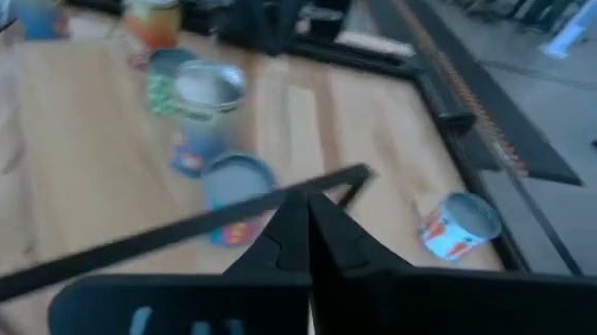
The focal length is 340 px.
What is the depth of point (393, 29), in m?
3.167
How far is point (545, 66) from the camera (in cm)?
338.7
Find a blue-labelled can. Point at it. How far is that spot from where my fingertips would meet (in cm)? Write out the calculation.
Where the fingertips would meet: at (301, 209), depth: about 10.9 cm
Blue-labelled can: at (208, 85), depth: about 29.5 cm
Forward = object depth - fingertip depth = 29.5 - 10.9 = 18.6 cm
Right of the fingertips: about -6.2 cm
Down from the fingertips: about -7.6 cm
Straight-line distance = sqrt(forward^2 + right^2 + down^2) = sqrt(18.6^2 + (-6.2)^2 + (-7.6)^2) = 21.0 cm
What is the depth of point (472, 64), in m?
3.033
